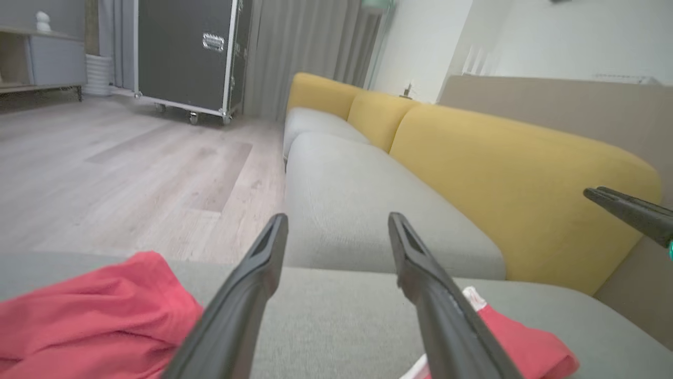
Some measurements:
| the surface at x=148, y=17 range from camera | 1.82 m. |
| the surface at x=434, y=80 range from camera | 1.79 m. |
| the surface at x=151, y=35 range from camera | 1.87 m. |
| the surface at x=422, y=179 range from camera | 1.22 m. |
| the surface at x=93, y=190 range from camera | 1.02 m. |
| the surface at x=357, y=162 range from camera | 1.05 m. |
